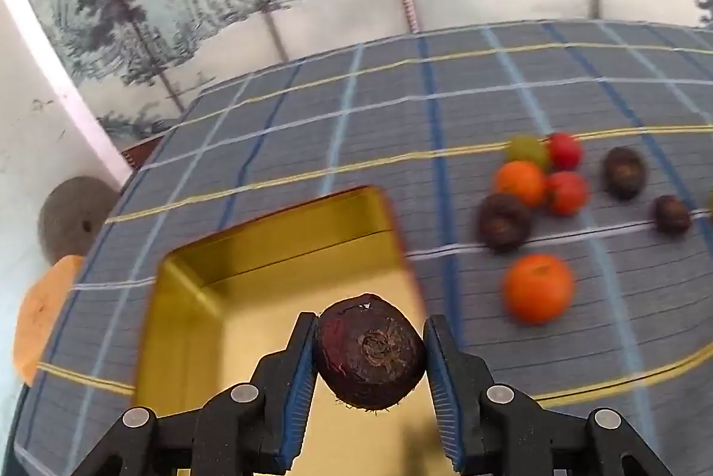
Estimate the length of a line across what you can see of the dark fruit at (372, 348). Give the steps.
True span ≈ 3.2 cm
Opposite edges: (325, 383), (409, 321)
Span in the image = sqrt((409 - 325)^2 + (383 - 321)^2) = 104 px
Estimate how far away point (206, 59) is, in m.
1.123
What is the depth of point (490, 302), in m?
0.216
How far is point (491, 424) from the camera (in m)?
0.070
